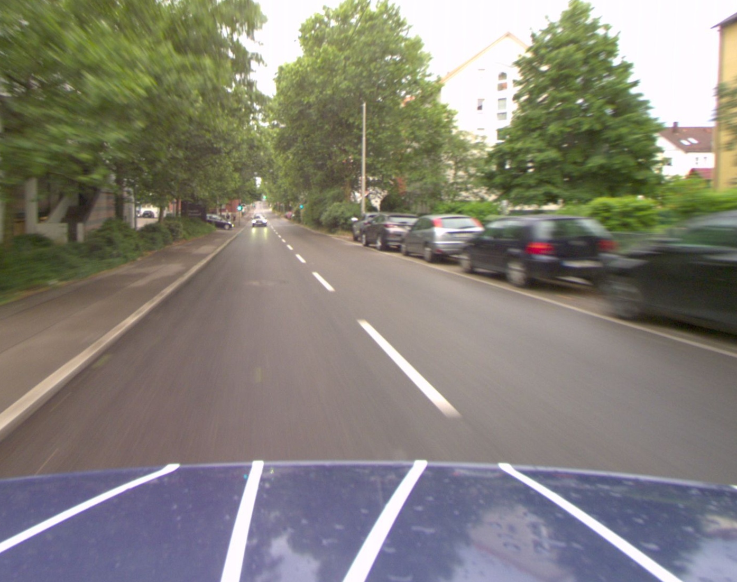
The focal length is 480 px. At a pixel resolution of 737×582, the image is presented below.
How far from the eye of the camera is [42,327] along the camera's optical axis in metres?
6.20

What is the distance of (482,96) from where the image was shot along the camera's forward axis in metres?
44.9

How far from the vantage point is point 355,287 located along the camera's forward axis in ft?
36.5

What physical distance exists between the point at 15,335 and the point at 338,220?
29.0 metres

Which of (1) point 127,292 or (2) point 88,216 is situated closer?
(1) point 127,292

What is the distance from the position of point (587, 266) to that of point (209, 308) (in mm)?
6908

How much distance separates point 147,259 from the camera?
15.8 m

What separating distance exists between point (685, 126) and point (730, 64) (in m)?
48.8

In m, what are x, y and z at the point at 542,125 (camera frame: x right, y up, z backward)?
(9.45, 9.44, -28.97)

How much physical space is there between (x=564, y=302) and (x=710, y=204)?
8010 millimetres

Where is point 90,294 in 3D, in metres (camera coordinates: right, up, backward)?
(-5.54, -0.15, -8.78)

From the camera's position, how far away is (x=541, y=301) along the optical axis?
9.85 metres

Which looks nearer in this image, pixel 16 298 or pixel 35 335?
pixel 35 335

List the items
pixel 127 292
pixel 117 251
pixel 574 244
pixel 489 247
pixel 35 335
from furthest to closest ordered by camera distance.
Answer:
pixel 117 251
pixel 489 247
pixel 574 244
pixel 127 292
pixel 35 335

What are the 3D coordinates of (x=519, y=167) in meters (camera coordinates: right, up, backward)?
(8.28, 7.16, -29.39)

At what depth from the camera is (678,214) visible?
53.3 ft

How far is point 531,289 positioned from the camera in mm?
10332

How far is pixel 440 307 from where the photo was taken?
29.2 ft

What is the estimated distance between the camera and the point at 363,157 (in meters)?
34.7

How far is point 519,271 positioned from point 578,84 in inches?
861

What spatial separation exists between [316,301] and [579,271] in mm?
4749

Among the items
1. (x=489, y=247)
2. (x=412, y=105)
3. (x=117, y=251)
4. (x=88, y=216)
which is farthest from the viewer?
(x=412, y=105)
